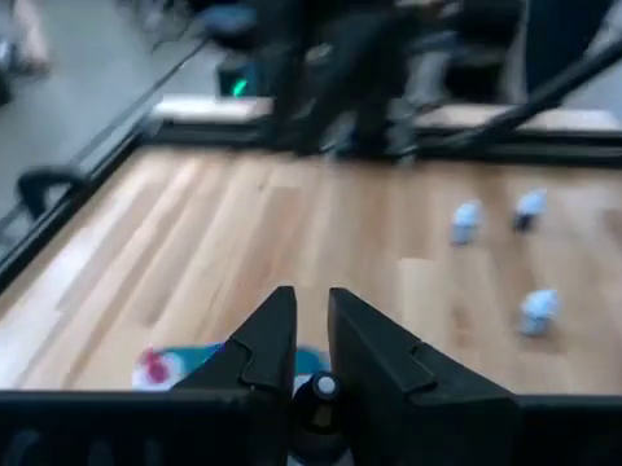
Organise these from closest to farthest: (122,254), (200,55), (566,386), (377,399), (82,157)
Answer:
(377,399), (566,386), (122,254), (82,157), (200,55)

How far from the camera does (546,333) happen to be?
0.380 meters

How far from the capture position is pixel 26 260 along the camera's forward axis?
1.483ft

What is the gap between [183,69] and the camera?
3622 millimetres

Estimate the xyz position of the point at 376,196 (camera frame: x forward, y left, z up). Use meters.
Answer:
(0.550, -0.083, 0.047)

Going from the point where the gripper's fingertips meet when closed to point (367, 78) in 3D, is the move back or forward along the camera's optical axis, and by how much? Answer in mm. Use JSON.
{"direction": "forward", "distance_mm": 98}

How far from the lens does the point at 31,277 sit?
0.437m

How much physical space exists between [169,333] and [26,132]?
10.278 ft

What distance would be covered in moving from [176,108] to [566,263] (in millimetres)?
645

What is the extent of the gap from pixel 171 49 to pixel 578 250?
4.407 metres

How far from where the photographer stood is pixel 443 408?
0.177ft

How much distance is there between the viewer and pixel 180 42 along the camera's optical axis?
428.6cm

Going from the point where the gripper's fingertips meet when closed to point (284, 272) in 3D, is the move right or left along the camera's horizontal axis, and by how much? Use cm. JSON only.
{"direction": "left", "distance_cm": 3.1}

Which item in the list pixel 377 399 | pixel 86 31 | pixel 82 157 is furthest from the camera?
pixel 86 31

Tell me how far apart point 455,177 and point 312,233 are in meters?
0.224

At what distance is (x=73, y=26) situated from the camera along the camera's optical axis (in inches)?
187.55

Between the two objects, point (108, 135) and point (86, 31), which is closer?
point (108, 135)

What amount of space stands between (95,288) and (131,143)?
308mm

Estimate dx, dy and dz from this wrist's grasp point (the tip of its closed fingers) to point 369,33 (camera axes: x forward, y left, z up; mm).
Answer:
(84, -25, 112)

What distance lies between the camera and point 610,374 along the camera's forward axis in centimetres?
34.8

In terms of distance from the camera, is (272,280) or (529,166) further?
(529,166)

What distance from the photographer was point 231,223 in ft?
1.673

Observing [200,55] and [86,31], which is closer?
[200,55]

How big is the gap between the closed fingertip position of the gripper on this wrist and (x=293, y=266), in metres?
0.340

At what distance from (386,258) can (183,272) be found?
0.220 metres

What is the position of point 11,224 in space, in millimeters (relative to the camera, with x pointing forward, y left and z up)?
(1982, 1502, 42)

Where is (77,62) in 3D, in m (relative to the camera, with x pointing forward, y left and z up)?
(3.861, 2.246, 1.638)
